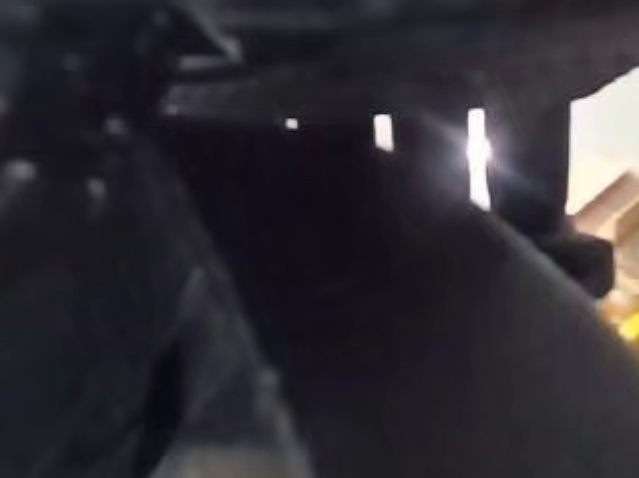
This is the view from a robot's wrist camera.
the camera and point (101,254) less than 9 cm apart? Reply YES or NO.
YES.
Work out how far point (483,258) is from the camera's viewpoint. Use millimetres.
75 mm.
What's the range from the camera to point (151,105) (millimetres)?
63 mm.
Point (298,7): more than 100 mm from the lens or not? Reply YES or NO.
NO.
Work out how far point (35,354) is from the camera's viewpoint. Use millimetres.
60 mm.
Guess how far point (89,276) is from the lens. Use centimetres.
6.2 cm.
